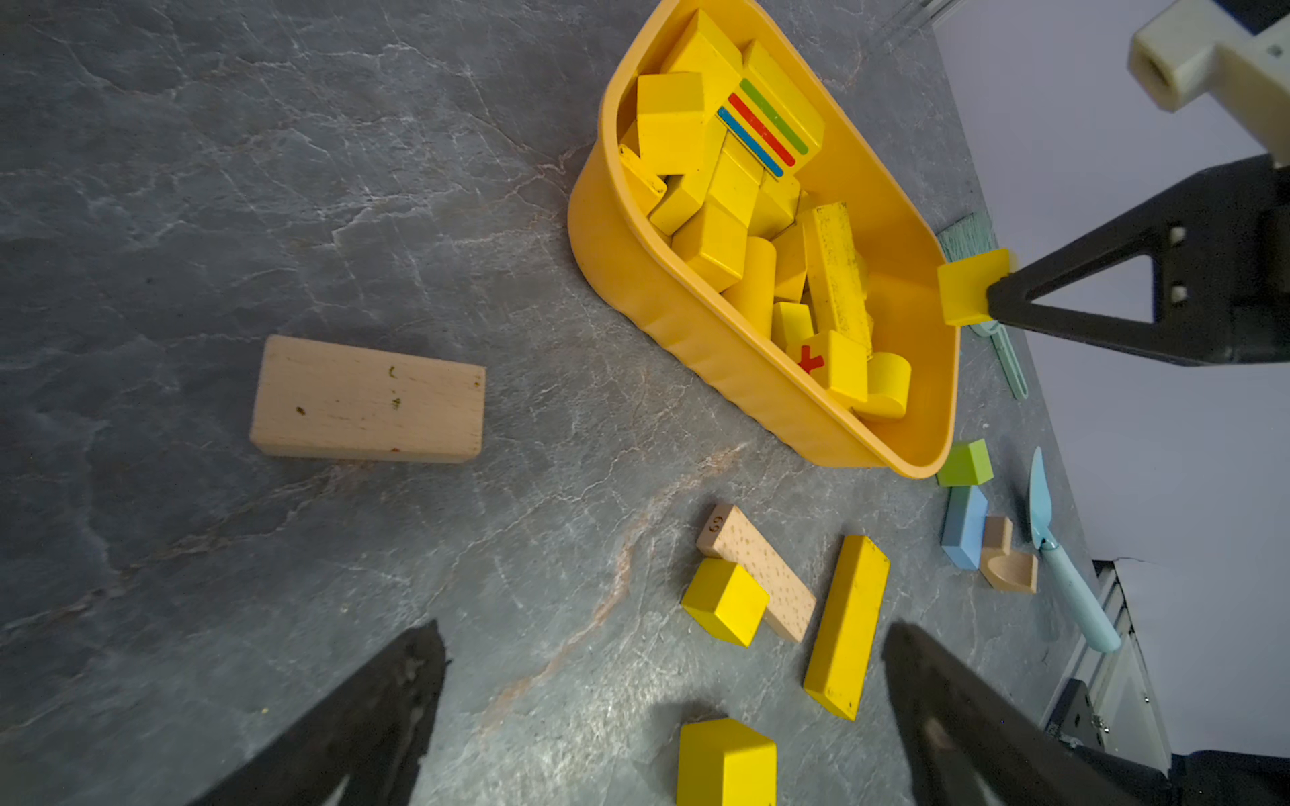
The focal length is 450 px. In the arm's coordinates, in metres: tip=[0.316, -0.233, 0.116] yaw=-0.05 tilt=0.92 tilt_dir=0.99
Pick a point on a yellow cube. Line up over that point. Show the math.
Yellow cube: pixel (727, 770)
Where the gripper would land: (506, 602)
Error right in the image ≈ 0.084 m
Error up in the image ≈ -0.061 m
Image right, in the arm's axes = (cos(yaw), sin(yaw)) = (cos(-0.05), sin(-0.05)) = (0.999, -0.050)
Image up, in the arm's axes = (-sin(yaw), cos(yaw)) = (0.050, 0.999)
Move = error right · image right + error up · image up = 0.084 · (0.999, -0.050) + (-0.061) · (0.050, 0.999) = (0.081, -0.065) m
New position = tip + move = (0.316, -0.233) + (0.081, -0.065) = (0.397, -0.298) m
Length of the move = √(0.081² + (-0.065)²) = 0.104 m
Lined up to begin with (within 0.02 m)? 0.104 ≥ 0.02, so no
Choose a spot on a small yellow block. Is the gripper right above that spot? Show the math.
Small yellow block: pixel (848, 622)
Where the gripper would land: (506, 602)
Error right in the image ≈ 0.189 m
Error up in the image ≈ -0.021 m
Image right, in the arm's axes = (cos(yaw), sin(yaw)) = (cos(-0.05), sin(-0.05)) = (0.999, -0.050)
Image up, in the arm's axes = (-sin(yaw), cos(yaw)) = (0.050, 0.999)
Move = error right · image right + error up · image up = 0.189 · (0.999, -0.050) + (-0.021) · (0.050, 0.999) = (0.188, -0.030) m
New position = tip + move = (0.316, -0.233) + (0.188, -0.030) = (0.504, -0.263) m
Length of the move = √(0.188² + (-0.030)²) = 0.190 m
Lined up (within 0.02 m)? 0.190 ≥ 0.02, so no
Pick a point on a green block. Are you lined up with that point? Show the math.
Green block: pixel (965, 471)
Where the gripper would land: (506, 602)
Error right in the image ≈ 0.337 m
Error up in the image ≈ 0.068 m
Image right, in the arm's axes = (cos(yaw), sin(yaw)) = (cos(-0.05), sin(-0.05)) = (0.999, -0.050)
Image up, in the arm's axes = (-sin(yaw), cos(yaw)) = (0.050, 0.999)
Move = error right · image right + error up · image up = 0.337 · (0.999, -0.050) + 0.068 · (0.050, 0.999) = (0.340, 0.051) m
New position = tip + move = (0.316, -0.233) + (0.340, 0.051) = (0.656, -0.182) m
Length of the move = √(0.340² + 0.051²) = 0.344 m
Lined up (within 0.02 m)? 0.344 ≥ 0.02, so no
